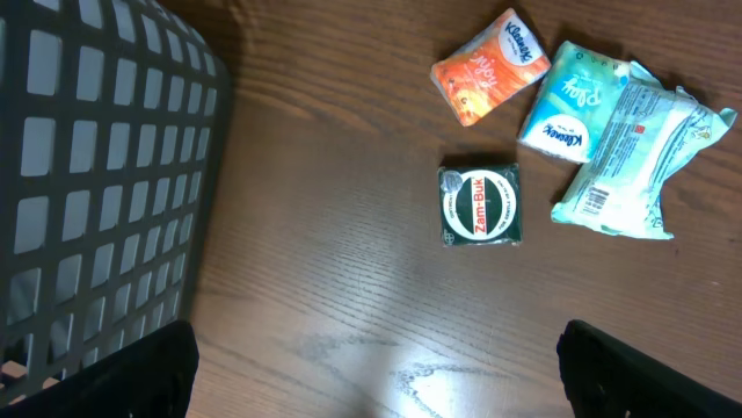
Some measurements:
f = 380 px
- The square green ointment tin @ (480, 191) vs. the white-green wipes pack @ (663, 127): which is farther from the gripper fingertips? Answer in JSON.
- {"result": "white-green wipes pack"}
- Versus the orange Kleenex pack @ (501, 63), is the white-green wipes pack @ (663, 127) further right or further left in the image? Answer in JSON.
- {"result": "right"}
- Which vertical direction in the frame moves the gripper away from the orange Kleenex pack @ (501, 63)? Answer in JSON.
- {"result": "down"}
